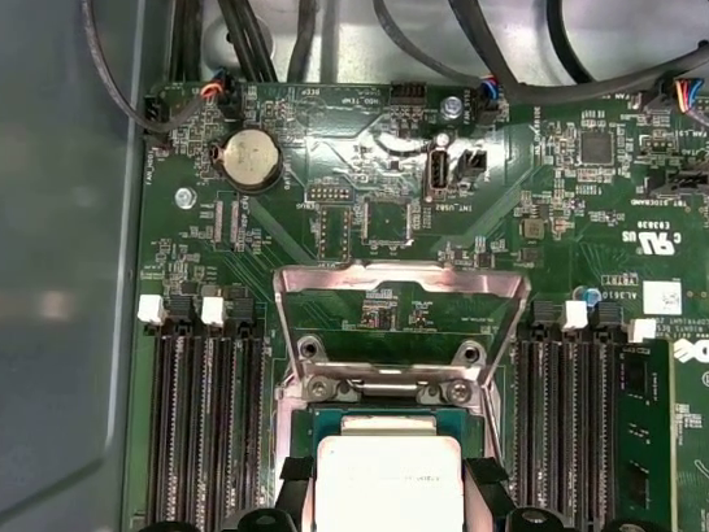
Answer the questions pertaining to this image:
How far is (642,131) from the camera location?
0.183 m

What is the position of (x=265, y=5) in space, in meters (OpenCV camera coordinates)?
(-0.036, -0.106, 0.211)

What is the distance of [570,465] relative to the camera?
169 mm

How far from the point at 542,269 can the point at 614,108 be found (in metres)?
0.065

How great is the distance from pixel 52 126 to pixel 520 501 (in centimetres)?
18.3

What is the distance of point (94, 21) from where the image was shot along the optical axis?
0.150m

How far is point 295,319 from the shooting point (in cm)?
17.9

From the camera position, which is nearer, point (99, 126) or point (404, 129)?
point (99, 126)

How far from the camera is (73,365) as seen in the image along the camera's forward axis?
5.88 inches

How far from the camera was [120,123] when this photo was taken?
6.86 inches

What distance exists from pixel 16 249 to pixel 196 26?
4.95 inches

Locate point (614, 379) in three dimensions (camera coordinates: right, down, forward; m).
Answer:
(0.087, 0.038, 0.169)

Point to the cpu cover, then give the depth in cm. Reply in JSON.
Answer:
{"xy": [398, 277], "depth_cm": 17.7}

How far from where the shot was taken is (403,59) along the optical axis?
7.96 inches

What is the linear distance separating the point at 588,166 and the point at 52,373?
0.184 metres

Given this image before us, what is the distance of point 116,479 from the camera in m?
0.173
